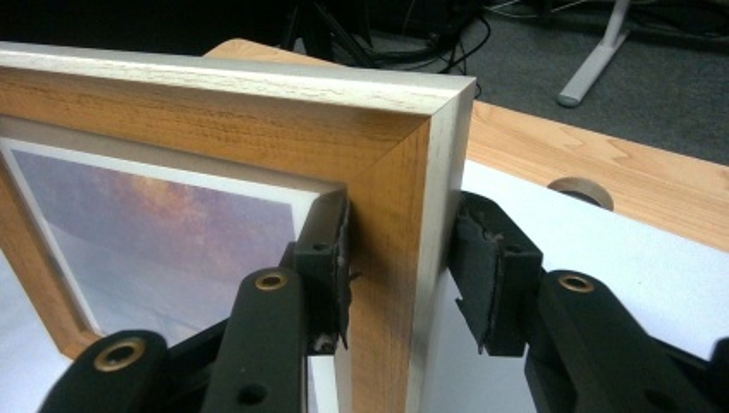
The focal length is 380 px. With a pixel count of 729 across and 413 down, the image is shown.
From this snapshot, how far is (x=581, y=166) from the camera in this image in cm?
31.8

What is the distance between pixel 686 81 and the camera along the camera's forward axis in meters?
1.223

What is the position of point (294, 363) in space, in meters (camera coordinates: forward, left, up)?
(0.051, 0.009, -0.021)

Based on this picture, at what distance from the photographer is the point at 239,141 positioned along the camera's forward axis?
10.0 cm

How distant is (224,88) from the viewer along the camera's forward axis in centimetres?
9.1

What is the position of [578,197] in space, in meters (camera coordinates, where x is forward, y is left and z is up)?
(0.299, -0.173, 0.007)

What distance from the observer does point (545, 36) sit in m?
1.509

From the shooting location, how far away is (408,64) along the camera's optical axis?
58.86 inches

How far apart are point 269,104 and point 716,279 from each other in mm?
280

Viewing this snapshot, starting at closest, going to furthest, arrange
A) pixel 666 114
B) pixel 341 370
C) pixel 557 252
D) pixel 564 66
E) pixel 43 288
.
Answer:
pixel 341 370 < pixel 43 288 < pixel 557 252 < pixel 666 114 < pixel 564 66

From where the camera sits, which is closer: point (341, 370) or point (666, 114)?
point (341, 370)

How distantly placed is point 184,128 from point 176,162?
0.014 meters

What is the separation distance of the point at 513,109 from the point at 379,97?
134.1cm

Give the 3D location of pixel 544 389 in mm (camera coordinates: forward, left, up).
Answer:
(65, -31, -32)

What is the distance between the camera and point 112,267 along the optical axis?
0.594 ft

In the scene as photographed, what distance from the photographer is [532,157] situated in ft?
1.095

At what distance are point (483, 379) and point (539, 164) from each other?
0.646 ft

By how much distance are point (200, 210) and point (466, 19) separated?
1.697 meters

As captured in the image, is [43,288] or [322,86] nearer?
[322,86]

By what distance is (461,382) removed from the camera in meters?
0.212

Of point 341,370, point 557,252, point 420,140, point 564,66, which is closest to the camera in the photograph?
point 420,140

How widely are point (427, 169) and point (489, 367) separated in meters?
0.179

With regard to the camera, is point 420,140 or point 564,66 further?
point 564,66
